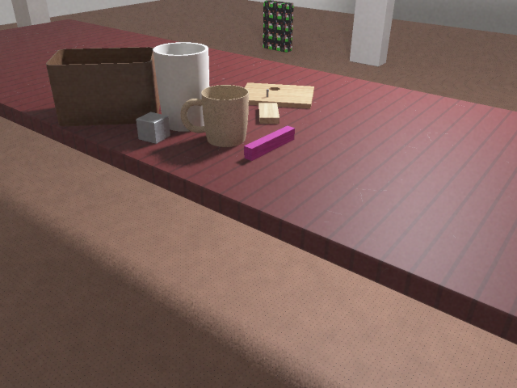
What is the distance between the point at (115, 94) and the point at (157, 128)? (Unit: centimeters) 11.2 cm
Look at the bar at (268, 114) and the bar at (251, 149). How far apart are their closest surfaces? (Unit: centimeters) 5.7 cm
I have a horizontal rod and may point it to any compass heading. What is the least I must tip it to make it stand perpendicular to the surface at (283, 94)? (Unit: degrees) 89 degrees
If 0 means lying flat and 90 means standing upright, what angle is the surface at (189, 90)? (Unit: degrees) 88 degrees
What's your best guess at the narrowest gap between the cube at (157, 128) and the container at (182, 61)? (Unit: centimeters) 2.0 cm
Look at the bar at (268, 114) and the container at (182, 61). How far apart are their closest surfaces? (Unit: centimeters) 8.5 cm
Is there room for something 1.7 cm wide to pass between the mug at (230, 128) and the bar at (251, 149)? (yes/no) Yes
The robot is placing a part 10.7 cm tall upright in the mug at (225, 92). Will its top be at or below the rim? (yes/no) No
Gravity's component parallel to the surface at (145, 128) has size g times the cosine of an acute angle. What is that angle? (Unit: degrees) 0 degrees
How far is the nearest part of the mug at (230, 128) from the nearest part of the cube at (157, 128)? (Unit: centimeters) 2.9 cm
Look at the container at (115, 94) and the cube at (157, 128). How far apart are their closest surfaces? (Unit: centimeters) 4.1 cm
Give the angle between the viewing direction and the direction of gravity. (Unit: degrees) 60 degrees
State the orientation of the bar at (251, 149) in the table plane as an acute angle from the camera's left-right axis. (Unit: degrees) 49 degrees
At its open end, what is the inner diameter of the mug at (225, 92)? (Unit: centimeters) 6.8 cm
